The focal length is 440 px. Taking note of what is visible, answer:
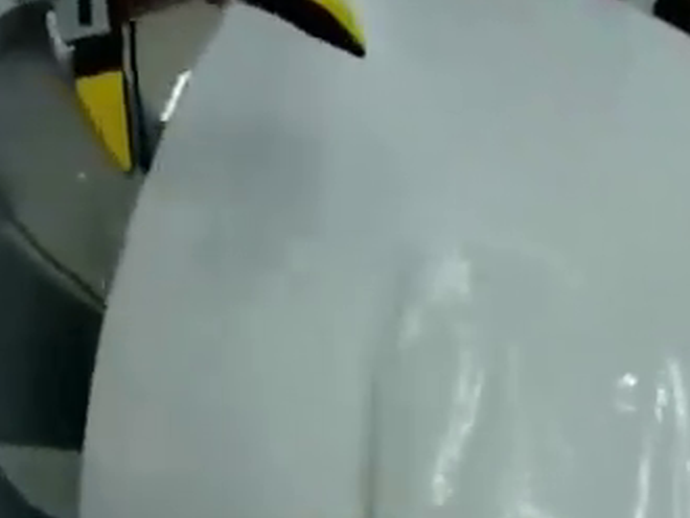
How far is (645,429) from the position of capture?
13.8 cm

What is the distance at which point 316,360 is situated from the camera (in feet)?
0.556

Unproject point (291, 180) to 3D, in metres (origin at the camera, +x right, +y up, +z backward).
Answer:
(-0.030, 0.044, -0.245)

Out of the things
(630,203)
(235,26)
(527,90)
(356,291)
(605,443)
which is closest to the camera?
(605,443)

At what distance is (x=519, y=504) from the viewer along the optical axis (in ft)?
0.411

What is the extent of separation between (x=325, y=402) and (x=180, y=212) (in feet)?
0.458

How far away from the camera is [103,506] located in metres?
0.131

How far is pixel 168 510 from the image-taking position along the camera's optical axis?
0.430ft

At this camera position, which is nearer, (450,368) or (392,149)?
(450,368)

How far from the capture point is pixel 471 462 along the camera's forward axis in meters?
0.138

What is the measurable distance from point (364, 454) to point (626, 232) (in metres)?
0.185

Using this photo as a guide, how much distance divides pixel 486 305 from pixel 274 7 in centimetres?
17.9

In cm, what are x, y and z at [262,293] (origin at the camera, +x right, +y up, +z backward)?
(-3.7, -1.5, -19.3)

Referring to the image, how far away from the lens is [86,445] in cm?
14.8

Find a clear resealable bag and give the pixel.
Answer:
[601, 431]

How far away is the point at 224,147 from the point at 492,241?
0.577 feet

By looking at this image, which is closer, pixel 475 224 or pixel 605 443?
pixel 605 443

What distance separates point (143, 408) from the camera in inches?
6.25
